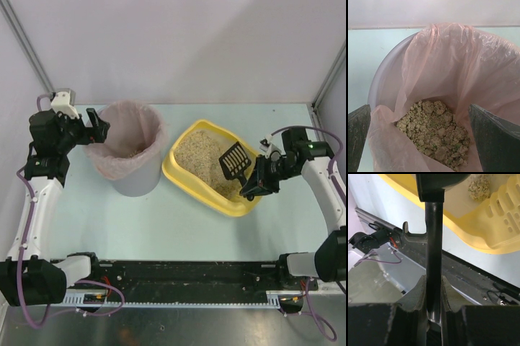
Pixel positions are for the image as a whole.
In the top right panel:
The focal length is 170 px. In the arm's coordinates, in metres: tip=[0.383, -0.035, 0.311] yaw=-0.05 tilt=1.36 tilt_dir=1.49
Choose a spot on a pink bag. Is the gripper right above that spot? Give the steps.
Pink bag: at (488, 75)
Going straight down, the gripper lands at: (401, 143)
Offset right in the image ≈ 0.114 m
Offset up in the image ≈ 0.075 m
Image right, in the arm's axes = (cos(yaw), sin(yaw)) = (cos(-0.05), sin(-0.05)) = (0.999, -0.050)
Image up, in the arm's axes = (-sin(yaw), cos(yaw)) = (0.050, 0.999)
Move = offset right * image right + offset up * image up = 0.114 * (0.999, -0.050) + 0.075 * (0.050, 0.999) = (0.118, 0.069) m
New position = tip + move = (0.383, -0.035) + (0.118, 0.069) = (0.501, 0.034) m
Length of the move = sqrt(0.118^2 + 0.069^2) = 0.137 m
Lined up (within 0.02 m)? 0.137 >= 0.02, so no
